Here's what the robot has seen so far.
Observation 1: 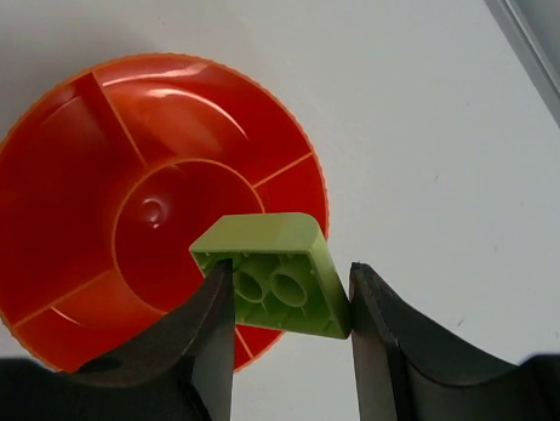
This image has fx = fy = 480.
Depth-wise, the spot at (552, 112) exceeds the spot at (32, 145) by 258 mm.
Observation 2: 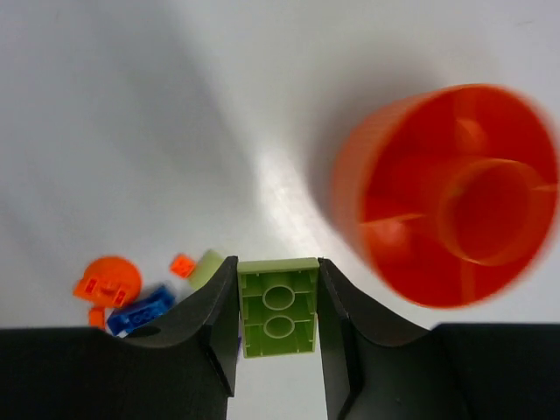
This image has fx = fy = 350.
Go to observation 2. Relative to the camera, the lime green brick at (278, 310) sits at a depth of 131 mm.
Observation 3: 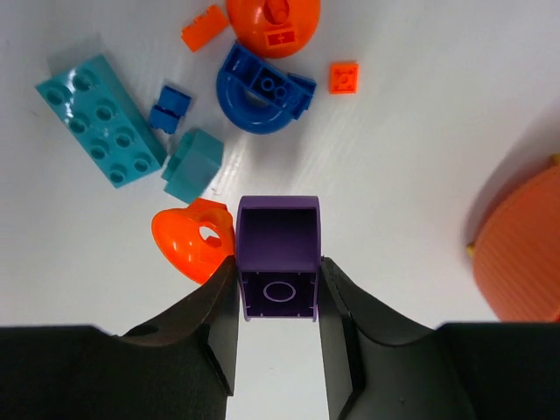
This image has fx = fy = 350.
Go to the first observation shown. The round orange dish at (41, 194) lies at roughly 202 mm from the camera.
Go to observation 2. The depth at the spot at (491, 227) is 222 mm.
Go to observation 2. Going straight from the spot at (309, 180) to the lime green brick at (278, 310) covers 179 mm.
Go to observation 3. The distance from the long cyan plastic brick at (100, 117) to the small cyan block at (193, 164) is 51 mm.
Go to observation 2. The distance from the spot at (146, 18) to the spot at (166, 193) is 130 mm.
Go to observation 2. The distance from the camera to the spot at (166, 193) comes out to 279 mm.
